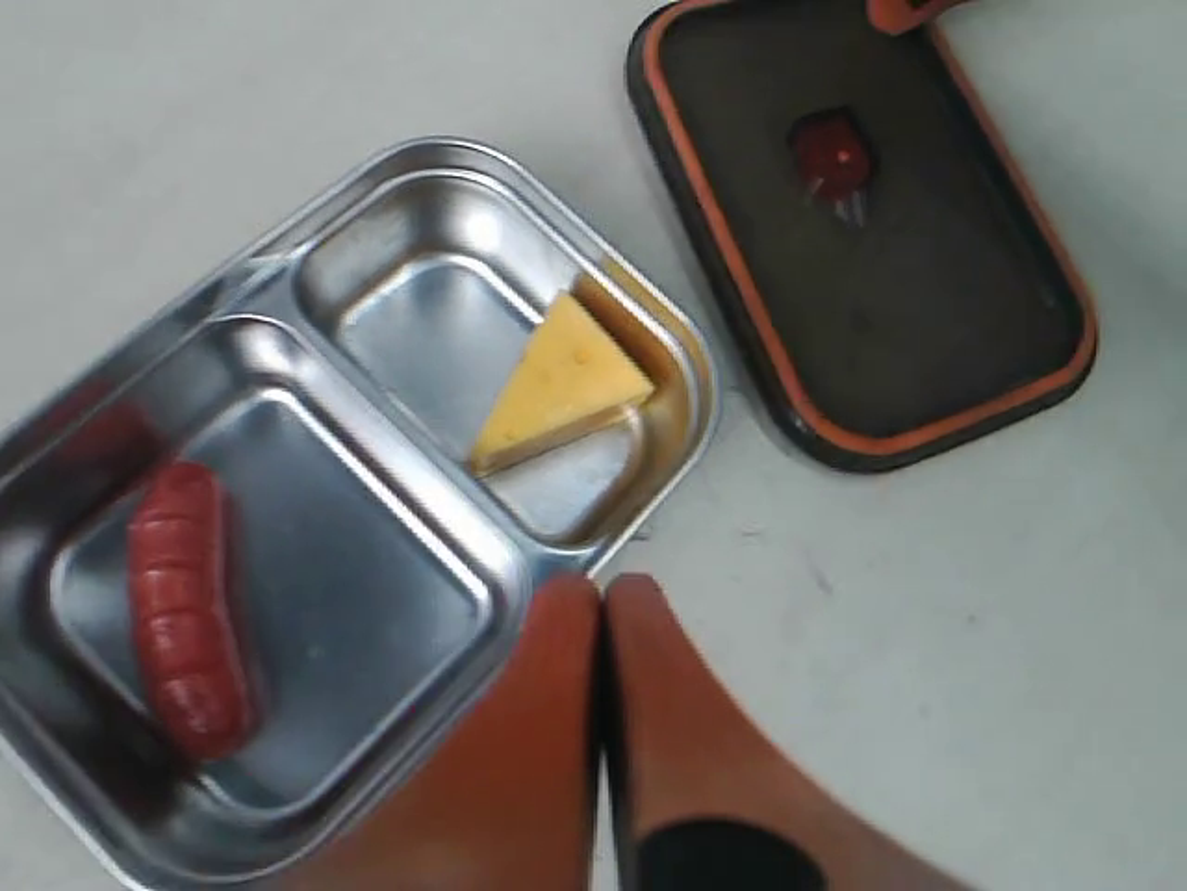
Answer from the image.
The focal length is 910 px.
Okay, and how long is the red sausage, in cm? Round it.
Roughly 9 cm.
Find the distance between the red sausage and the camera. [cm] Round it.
Roughly 28 cm.
